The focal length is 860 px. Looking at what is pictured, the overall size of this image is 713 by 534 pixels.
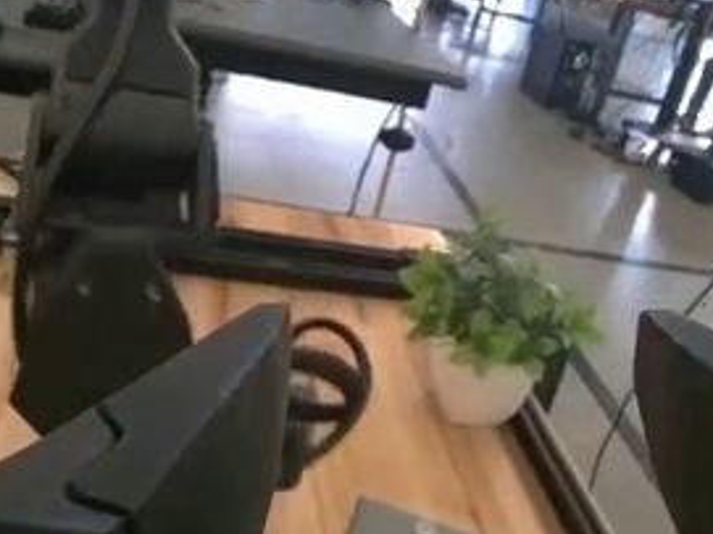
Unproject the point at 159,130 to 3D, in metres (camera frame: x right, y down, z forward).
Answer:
(-0.085, -0.060, 0.371)

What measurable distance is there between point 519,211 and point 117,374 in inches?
133.60

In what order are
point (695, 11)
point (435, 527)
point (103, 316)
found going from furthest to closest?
point (695, 11) > point (435, 527) > point (103, 316)

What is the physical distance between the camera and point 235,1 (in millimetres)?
1239

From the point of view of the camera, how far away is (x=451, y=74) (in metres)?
1.19

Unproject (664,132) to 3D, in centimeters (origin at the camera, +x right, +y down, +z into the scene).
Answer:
(168.9, -73.5, 454.0)

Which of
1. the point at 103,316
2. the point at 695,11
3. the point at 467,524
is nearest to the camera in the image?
the point at 103,316

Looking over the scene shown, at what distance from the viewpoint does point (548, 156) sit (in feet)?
14.37

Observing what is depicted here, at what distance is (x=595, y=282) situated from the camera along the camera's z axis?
10.369ft

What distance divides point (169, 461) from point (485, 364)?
55.8 centimetres

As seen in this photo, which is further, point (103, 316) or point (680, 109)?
point (680, 109)

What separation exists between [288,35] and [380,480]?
704 millimetres

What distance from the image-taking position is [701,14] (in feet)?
14.29

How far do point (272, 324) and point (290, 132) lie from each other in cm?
362.1

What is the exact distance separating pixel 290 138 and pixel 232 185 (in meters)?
0.63

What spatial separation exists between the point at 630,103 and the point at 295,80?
4.11 m

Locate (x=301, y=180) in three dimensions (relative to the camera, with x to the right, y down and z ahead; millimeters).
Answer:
(-204, -332, 3220)

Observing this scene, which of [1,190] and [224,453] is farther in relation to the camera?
[1,190]

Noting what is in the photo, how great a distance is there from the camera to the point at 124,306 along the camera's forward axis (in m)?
0.31

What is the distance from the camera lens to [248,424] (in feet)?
0.28

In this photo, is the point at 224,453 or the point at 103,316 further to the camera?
the point at 103,316

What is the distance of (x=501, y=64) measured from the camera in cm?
520.9

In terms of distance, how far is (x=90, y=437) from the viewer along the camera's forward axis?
7.2 centimetres
